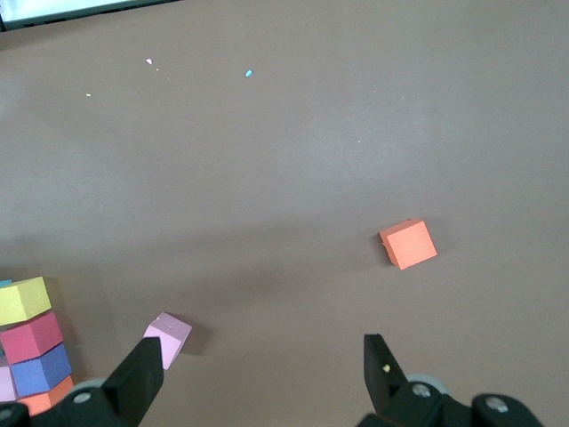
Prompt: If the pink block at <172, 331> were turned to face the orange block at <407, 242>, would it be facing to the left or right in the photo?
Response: right

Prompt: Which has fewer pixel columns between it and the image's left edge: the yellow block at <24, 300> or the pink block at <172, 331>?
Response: the yellow block

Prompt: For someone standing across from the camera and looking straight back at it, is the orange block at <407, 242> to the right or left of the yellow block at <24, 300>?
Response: left

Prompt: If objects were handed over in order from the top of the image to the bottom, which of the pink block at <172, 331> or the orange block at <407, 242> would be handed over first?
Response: the orange block

